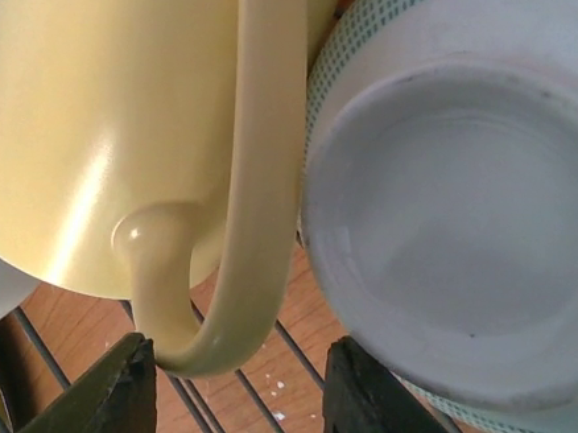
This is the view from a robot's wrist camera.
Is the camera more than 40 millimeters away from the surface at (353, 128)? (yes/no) Yes.
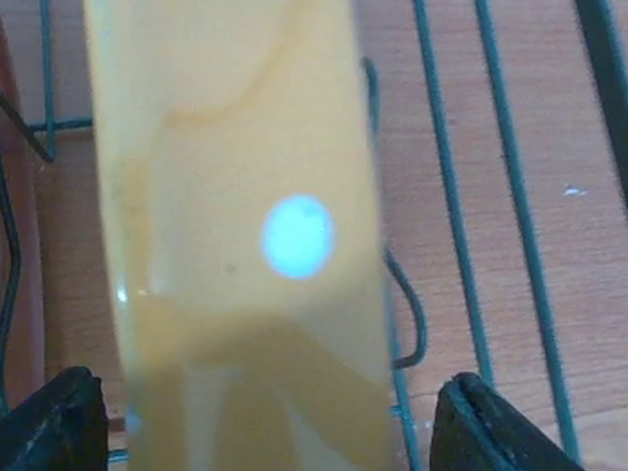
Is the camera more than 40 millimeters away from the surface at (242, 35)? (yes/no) Yes.
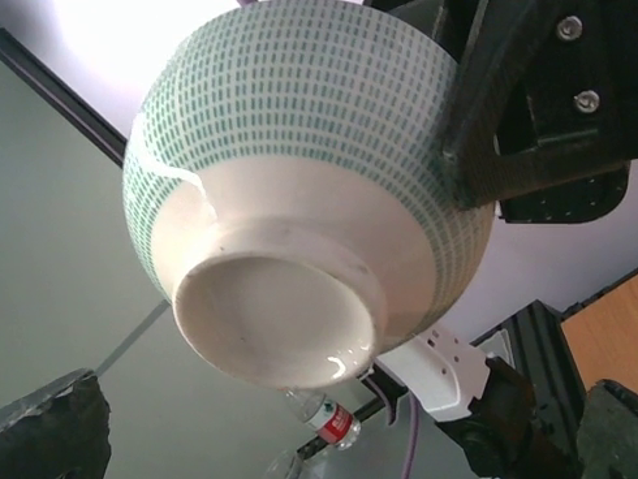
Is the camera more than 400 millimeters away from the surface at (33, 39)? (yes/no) Yes.
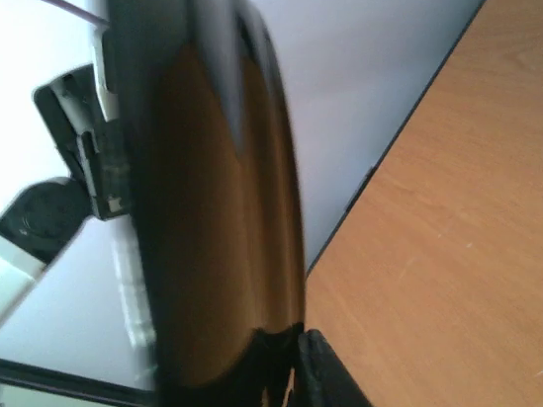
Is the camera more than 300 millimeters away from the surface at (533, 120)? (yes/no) Yes.
